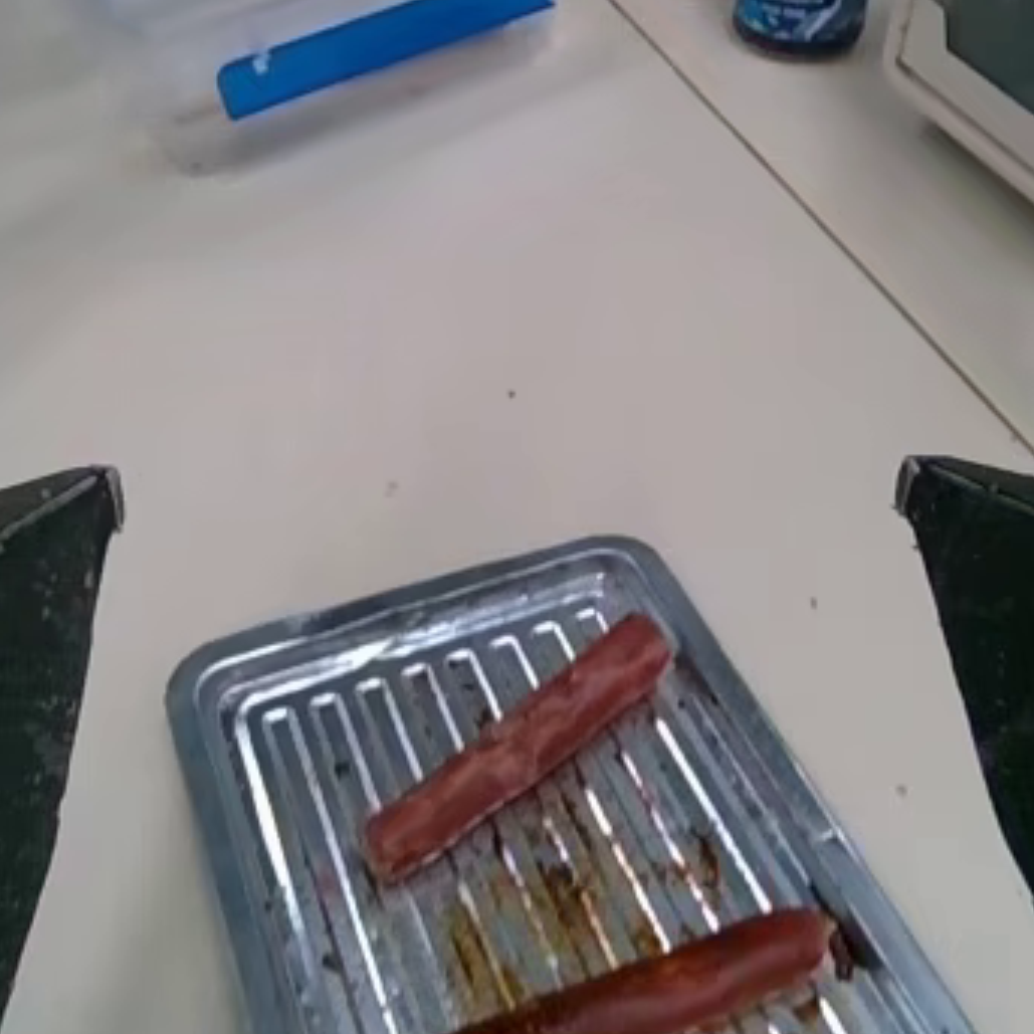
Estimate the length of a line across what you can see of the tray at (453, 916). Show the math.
Physical span ≈ 13.5 cm
Edges: (240, 968), (834, 824)
Span in the image = √((834 - 240)² + (968 - 824)²) = 611 px
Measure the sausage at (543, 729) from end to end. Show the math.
Physical span ≈ 8.8 cm
Edges: (372, 864), (661, 637)
Span in the image = √((661 - 372)² + (864 - 637)²) = 367 px
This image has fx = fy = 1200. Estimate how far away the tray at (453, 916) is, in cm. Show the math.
Depth = focal length × physical span / span in the image = 1200 × 13.5 / 611 = 26.5 cm
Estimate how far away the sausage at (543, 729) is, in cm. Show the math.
Depth = focal length × physical span / span in the image = 1200 × 8.8 / 367 = 28.8 cm
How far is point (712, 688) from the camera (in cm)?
29.7
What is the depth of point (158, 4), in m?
0.541
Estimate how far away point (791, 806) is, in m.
0.275
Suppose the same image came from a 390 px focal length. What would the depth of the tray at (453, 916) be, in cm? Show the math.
Depth = focal length × physical span / span in the image = 390 × 13.5 / 611 = 8.6 cm
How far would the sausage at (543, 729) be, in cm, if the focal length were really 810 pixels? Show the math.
Depth = focal length × physical span / span in the image = 810 × 8.8 / 367 = 19.4 cm
